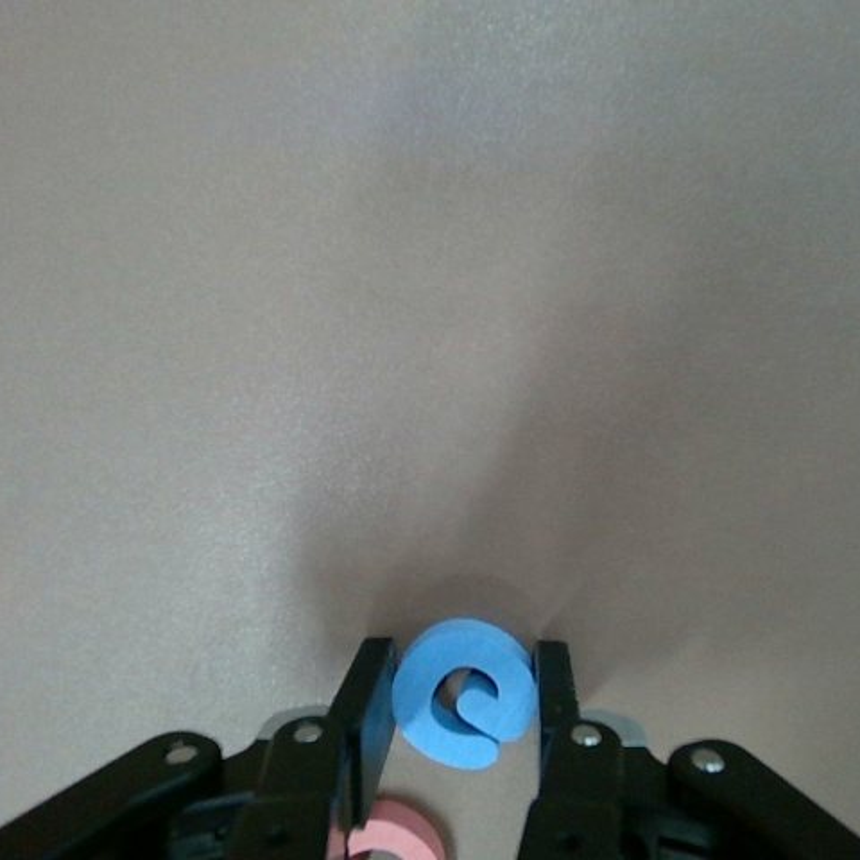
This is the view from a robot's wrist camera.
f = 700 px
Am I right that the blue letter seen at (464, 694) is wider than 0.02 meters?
yes

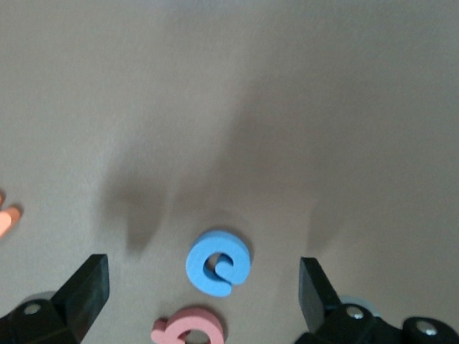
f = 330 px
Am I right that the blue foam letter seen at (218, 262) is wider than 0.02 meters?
yes

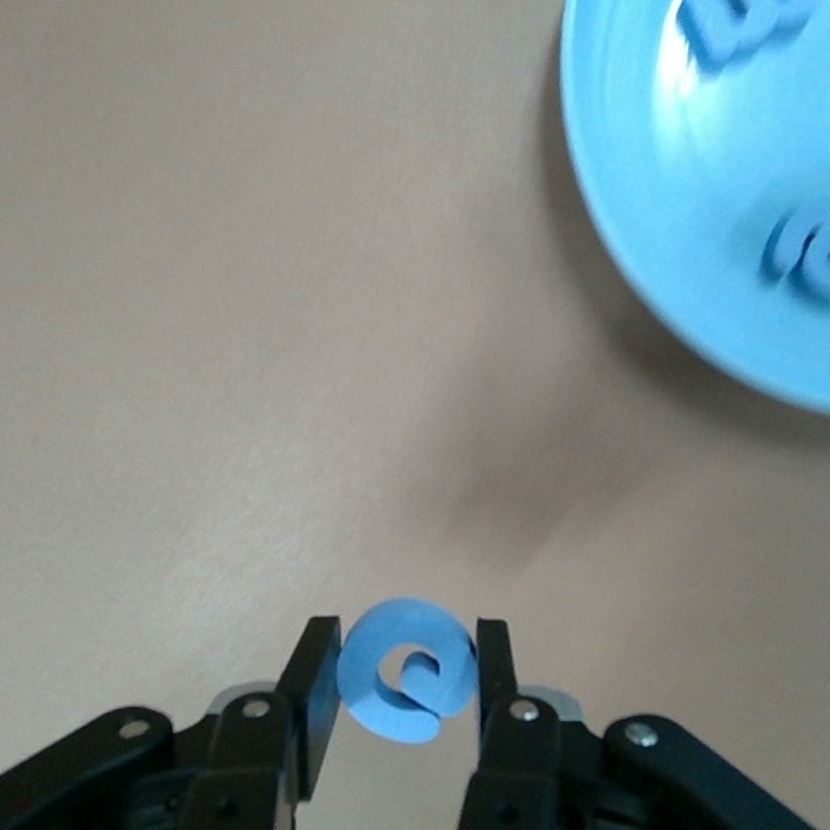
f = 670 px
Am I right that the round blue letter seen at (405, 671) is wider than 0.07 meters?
no

